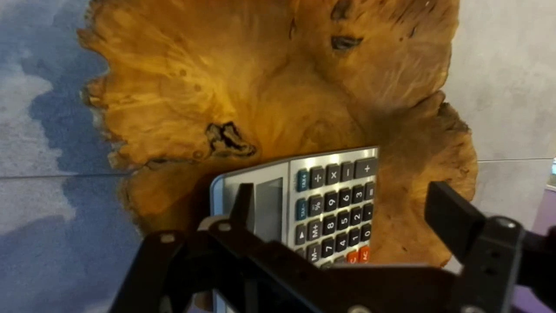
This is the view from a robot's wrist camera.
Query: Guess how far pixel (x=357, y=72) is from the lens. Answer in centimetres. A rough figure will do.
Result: roughly 21 centimeters
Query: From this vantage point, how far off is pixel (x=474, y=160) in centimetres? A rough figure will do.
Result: roughly 26 centimeters
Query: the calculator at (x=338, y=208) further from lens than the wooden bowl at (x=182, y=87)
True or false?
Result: true
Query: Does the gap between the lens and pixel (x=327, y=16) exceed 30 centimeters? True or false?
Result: false
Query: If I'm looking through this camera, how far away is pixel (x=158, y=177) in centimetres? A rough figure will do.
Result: roughly 14 centimeters
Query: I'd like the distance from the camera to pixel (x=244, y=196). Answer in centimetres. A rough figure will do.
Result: roughly 14 centimeters
